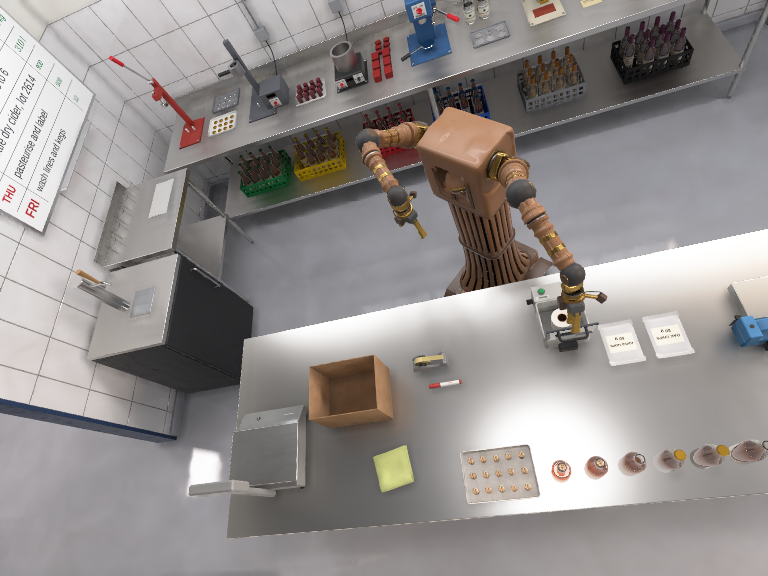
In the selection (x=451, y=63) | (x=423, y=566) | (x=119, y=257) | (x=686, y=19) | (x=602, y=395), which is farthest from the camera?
(x=686, y=19)

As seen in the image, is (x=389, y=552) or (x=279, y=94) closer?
(x=389, y=552)

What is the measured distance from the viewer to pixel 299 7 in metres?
2.905

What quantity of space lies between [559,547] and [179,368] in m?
2.420

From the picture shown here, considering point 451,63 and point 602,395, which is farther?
point 451,63

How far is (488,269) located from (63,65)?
121.03 inches

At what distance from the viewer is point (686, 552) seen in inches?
80.18

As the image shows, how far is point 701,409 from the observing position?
150.5 centimetres

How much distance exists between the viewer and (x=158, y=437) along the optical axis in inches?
120.76

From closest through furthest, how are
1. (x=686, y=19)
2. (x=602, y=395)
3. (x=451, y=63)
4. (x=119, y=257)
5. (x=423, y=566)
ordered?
(x=602, y=395), (x=423, y=566), (x=451, y=63), (x=119, y=257), (x=686, y=19)

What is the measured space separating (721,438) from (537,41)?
221.4cm

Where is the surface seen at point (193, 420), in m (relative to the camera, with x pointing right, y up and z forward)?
(-1.391, -0.967, 3.214)

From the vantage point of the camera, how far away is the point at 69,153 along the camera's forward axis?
2.822 m

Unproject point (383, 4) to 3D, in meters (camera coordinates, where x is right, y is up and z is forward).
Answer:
(-0.003, 1.884, 2.926)

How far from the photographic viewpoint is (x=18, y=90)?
2.582 meters

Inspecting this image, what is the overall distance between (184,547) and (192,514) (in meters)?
0.188

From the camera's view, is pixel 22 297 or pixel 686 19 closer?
pixel 22 297

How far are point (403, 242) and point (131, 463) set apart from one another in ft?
8.449

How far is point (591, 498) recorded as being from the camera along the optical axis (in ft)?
4.899

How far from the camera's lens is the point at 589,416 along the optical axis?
5.263ft

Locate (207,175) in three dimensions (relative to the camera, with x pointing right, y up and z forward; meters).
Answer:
(-1.670, 1.064, 4.166)

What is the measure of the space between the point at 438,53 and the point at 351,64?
0.552 m

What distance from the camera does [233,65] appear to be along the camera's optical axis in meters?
2.823
